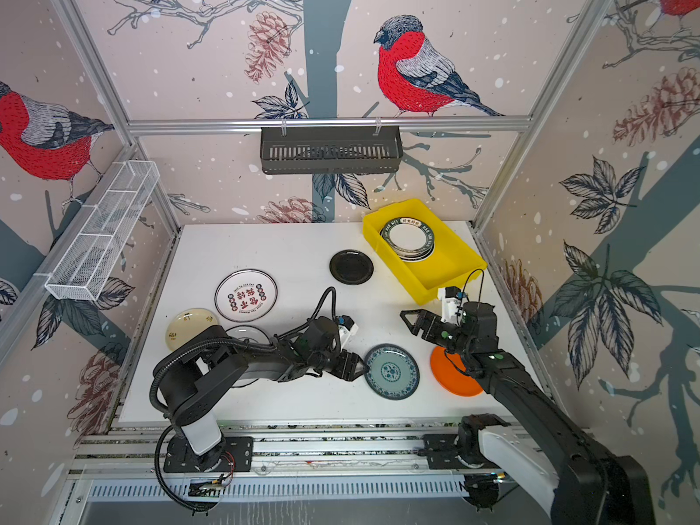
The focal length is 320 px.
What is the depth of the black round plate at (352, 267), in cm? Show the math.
Edges: (329, 267), (374, 267)
Actual span: about 15.5 cm
Apparent span = 374 - 329 = 45 px
Depth = focal length * actual span / apparent span = 320 * 15.5 / 45 = 110.2 cm
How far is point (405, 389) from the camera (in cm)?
83.8
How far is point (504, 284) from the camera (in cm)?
112.4
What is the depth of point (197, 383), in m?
0.462
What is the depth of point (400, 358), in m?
0.896
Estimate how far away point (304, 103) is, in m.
0.951
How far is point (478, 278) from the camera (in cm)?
105.5
